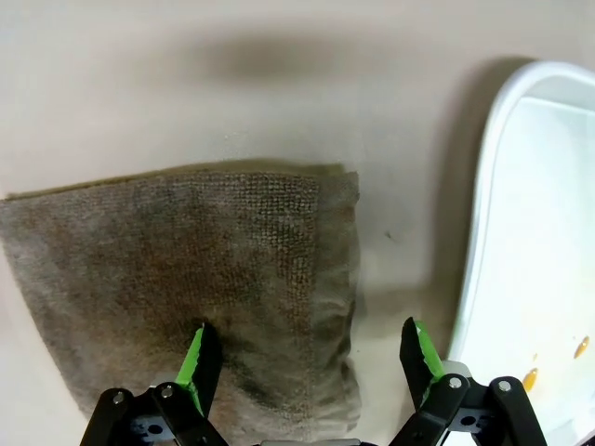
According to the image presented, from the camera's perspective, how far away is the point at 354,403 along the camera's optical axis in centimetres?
16.3

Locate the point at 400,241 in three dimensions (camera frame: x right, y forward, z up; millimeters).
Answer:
(45, 144, -5)

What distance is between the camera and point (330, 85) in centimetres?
11.9

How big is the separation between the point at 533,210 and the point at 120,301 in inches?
7.94

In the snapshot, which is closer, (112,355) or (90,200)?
(90,200)

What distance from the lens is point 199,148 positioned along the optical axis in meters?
0.122

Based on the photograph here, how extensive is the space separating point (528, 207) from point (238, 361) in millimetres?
160

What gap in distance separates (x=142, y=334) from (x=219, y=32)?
130 mm

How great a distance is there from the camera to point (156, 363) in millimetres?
144

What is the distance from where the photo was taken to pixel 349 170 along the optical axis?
131 mm

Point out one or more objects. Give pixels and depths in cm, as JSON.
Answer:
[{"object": "cloth", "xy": [186, 270], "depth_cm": 13.0}]

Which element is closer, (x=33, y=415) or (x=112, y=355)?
(x=112, y=355)

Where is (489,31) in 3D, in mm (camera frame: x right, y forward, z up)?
(85, 114, 88)

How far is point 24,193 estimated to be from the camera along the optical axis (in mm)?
119

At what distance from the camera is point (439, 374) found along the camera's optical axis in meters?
0.090

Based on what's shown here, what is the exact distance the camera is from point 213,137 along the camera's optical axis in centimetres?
12.1

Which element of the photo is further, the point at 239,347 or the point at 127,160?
the point at 239,347

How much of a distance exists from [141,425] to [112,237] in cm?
7.3
